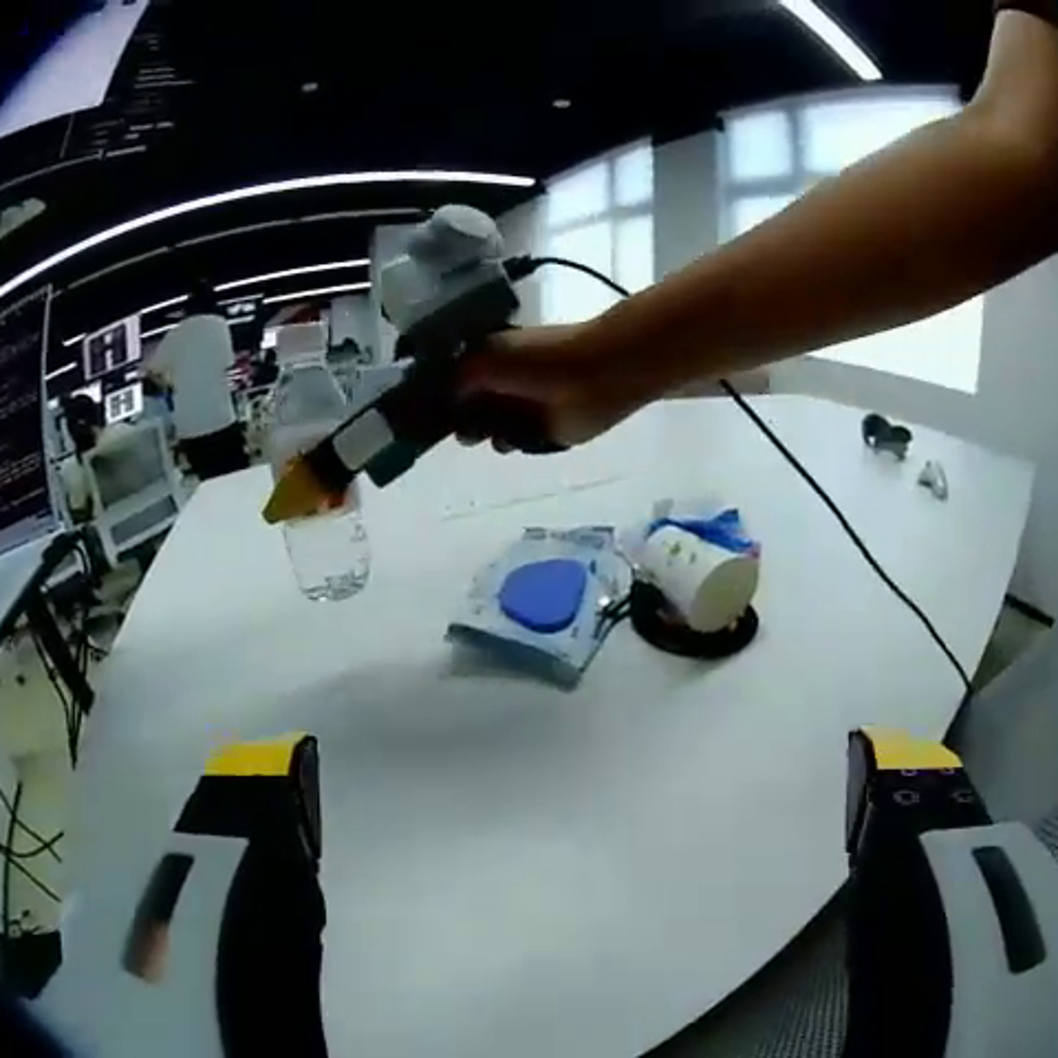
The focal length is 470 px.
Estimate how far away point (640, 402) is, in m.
0.23
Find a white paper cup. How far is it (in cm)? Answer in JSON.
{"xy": [706, 583], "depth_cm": 32.9}
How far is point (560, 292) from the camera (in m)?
4.17
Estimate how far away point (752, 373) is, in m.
2.55
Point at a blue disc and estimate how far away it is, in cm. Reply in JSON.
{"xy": [545, 594], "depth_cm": 41.4}
